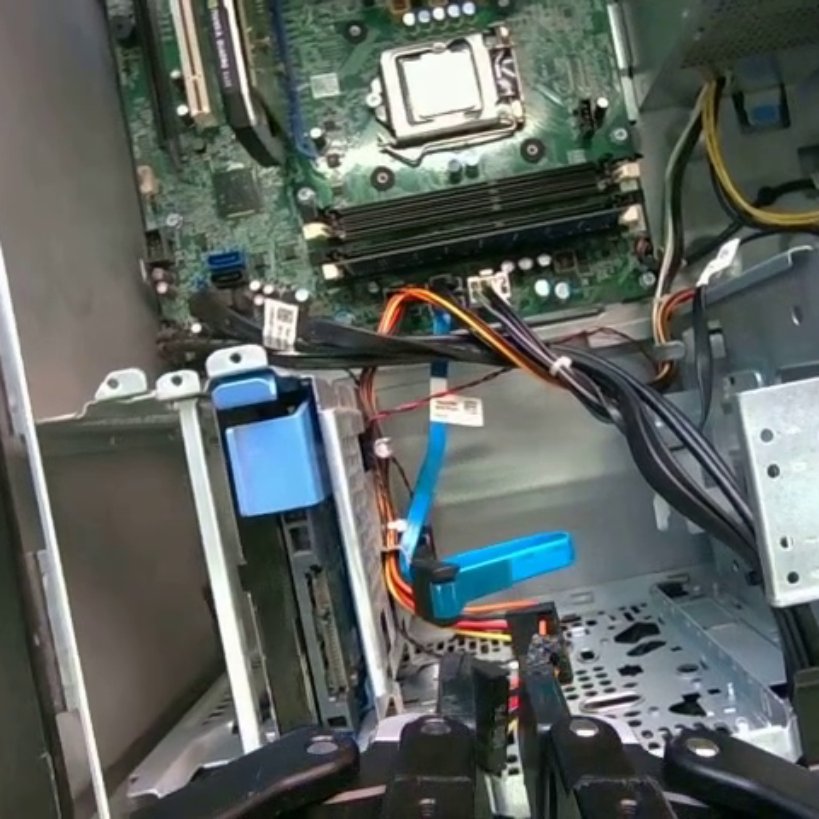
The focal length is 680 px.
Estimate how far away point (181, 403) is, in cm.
19.5
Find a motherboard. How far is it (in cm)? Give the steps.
Position in the image: (338, 152)
Edge pixels: (137, 167), (635, 145)
Size in the image = sqrt((635 - 137)^2 + (167 - 145)^2) = 498 px
Real size ≈ 24.3 cm
Depth = focal length * real size / size in the image = 680 * 24.3 / 498 = 33.2 cm
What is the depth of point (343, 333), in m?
0.264
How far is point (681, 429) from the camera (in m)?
0.247
